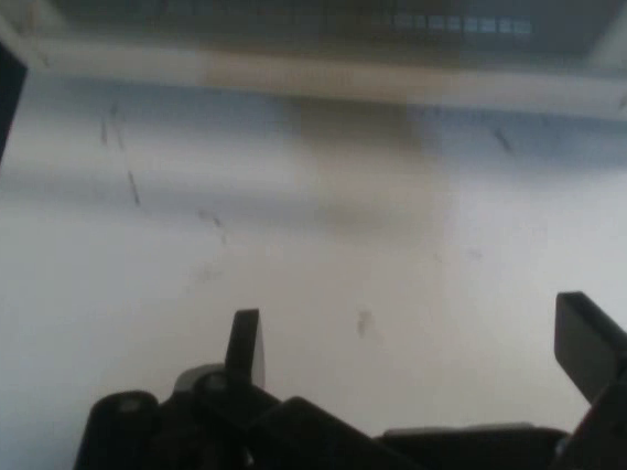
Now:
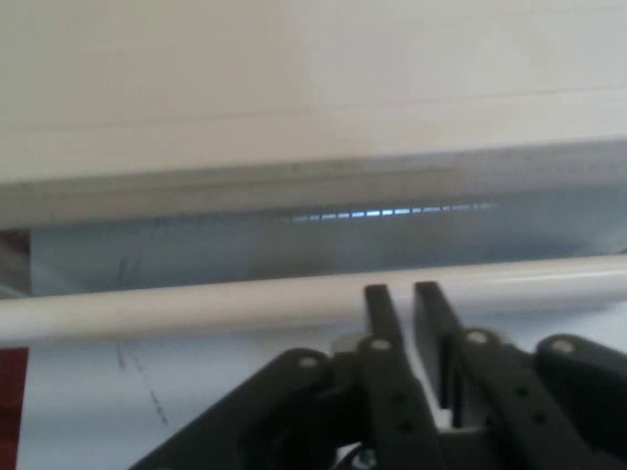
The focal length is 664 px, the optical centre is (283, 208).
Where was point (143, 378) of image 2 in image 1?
[123, 157]
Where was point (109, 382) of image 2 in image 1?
[89, 154]
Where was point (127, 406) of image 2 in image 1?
[102, 180]
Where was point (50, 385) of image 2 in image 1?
[30, 148]
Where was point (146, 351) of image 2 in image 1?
[130, 130]
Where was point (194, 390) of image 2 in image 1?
[173, 176]
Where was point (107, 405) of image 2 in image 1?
[83, 176]
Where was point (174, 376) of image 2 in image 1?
[155, 160]
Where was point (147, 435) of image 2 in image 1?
[117, 211]
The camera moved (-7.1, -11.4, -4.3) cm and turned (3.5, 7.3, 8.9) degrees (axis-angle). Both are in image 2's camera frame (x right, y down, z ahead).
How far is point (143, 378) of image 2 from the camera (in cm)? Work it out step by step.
In image 1: (123, 157)
Lens distortion: small
Corrected for the turn = (123, 157) rotated by (-3.5, -7.3, -8.9) degrees = (28, 229)
Shift in y = 229 - 378 = -149 px
Pixels from centre = 229 - 208 = 21 px
Depth = (focal length * move down - pixels from centre * move ahead) / shift = (664 * (-11.4) - 21 * (-4.3)) / (-149) = (-7569.6 - (-90.3)) / (-149) = -7479.3 / (-149) = 50.2 cm
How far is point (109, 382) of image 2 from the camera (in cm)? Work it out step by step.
In image 1: (89, 154)
Lens distortion: small
Corrected for the turn = (89, 154) rotated by (-3.5, -7.3, -8.9) degrees = (-9, 232)
Shift in y = 232 - 382 = -150 px
Pixels from centre = 232 - 208 = 24 px
Depth = (focal length * move down - pixels from centre * move ahead) / shift = (664 * (-11.4) - 24 * (-4.3)) / (-150) = (-7569.6 - (-103.2)) / (-150) = -7466.4 / (-150) = 49.8 cm
